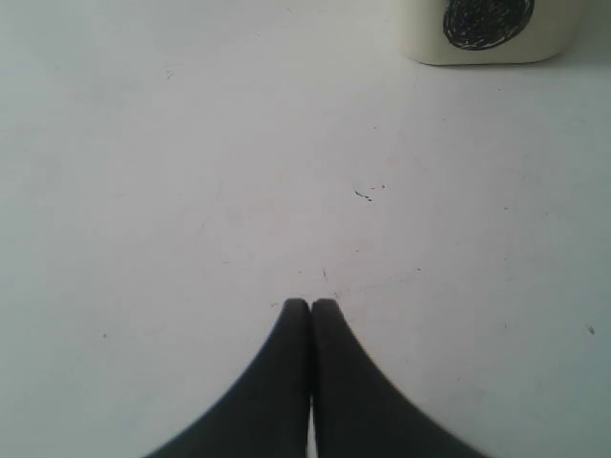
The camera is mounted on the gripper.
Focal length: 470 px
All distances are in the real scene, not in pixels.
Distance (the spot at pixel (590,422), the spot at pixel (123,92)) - 43.8 centimeters
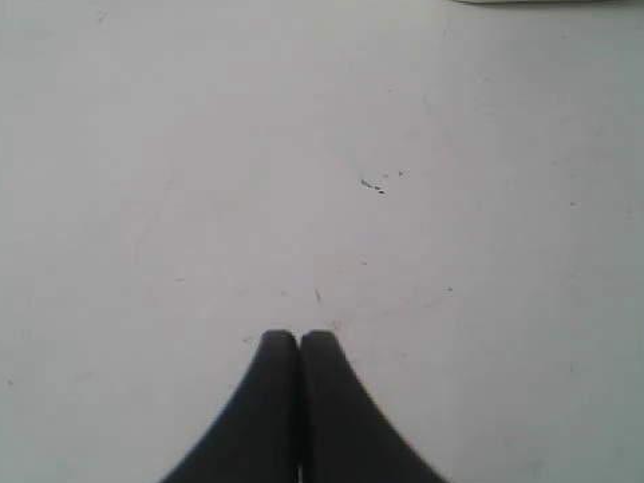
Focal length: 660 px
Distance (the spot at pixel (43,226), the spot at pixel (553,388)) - 23.9 centimeters
